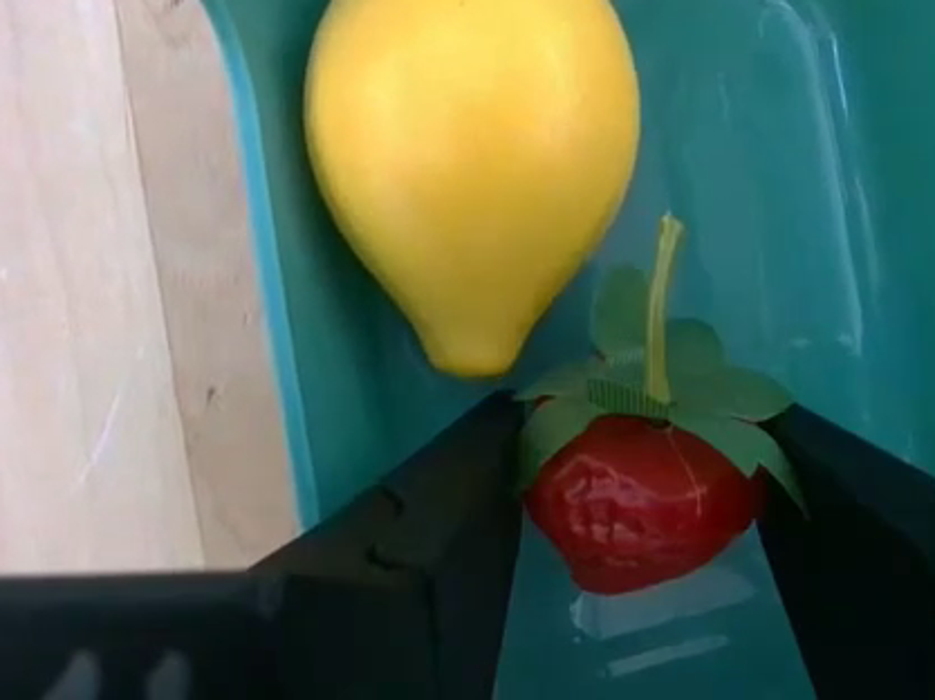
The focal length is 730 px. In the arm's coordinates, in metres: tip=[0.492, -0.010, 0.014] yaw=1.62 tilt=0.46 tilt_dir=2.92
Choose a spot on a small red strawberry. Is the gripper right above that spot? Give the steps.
Small red strawberry: at (646, 452)
Where the gripper would land: (642, 429)
Gap right in the picture ≈ -0.004 m
Gap up in the picture ≈ -0.001 m
Picture right, in the arm's axes = (cos(yaw), sin(yaw)) = (cos(1.62), sin(1.62)) = (-0.049, 0.999)
Picture up, in the arm's axes = (-sin(yaw), cos(yaw)) = (-0.999, -0.049)
Move = gap right · picture right + gap up · picture up = -0.004 · (-0.049, 0.999) + (-0.001) · (-0.999, -0.049) = (0.001, -0.004) m
Target = tip + move = (0.492, -0.010) + (0.001, -0.004) = (0.493, -0.014) m
Distance to move = √(0.001² + (-0.004)²) = 0.004 m
Lined up (within 0.02 m)? 0.004 < 0.02, so yes
